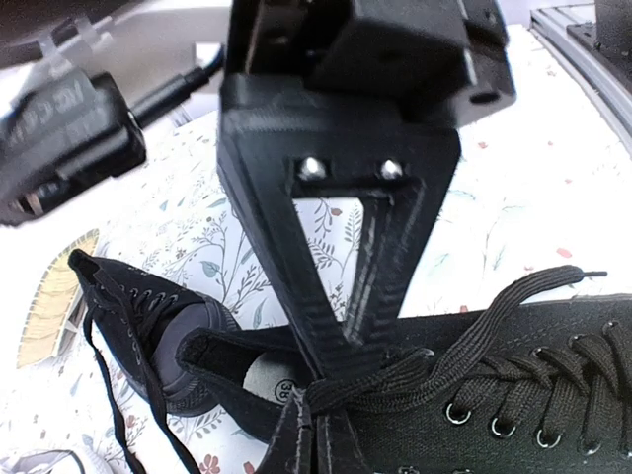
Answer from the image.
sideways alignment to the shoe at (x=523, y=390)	Right: 6.7 cm.
